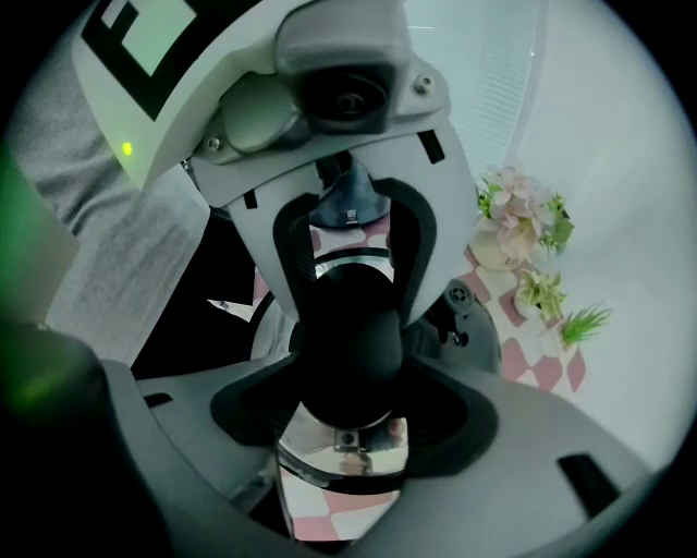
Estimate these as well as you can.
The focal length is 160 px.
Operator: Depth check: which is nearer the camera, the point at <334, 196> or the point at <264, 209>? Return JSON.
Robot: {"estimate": "point at <264, 209>"}
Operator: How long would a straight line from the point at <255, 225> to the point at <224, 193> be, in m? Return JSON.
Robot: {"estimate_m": 0.024}
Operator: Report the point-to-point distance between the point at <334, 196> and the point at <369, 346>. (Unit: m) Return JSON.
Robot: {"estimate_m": 0.237}
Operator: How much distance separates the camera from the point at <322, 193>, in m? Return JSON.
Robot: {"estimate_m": 0.076}
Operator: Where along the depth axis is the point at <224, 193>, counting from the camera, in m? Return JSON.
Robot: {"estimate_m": 0.070}
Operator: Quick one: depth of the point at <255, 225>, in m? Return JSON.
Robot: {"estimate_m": 0.083}
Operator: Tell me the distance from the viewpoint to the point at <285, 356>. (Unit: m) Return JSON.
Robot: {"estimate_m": 0.077}
